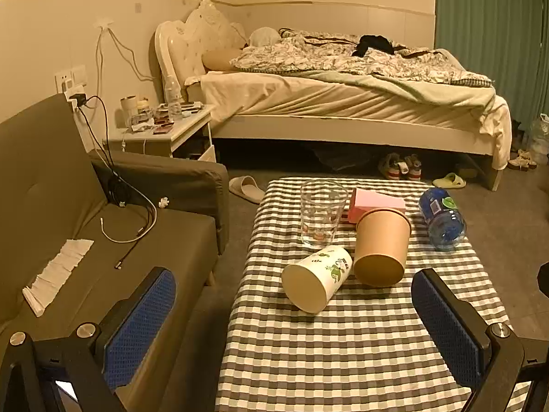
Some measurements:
Input: In image pixel coordinates, with x growing rightward, does the white paper cup at (310,281) have a larger x value than the blue bottle at (446,223)?
Output: no
Input: Which half of the photo, left or right, would you crop off to keep the blue bottle at (446,223)?
Output: left
Input: Compared with the spot now at the image centre, does the brown paper cup at (384,230) slip out of the picture later or earlier when the camera turns right?
Output: later
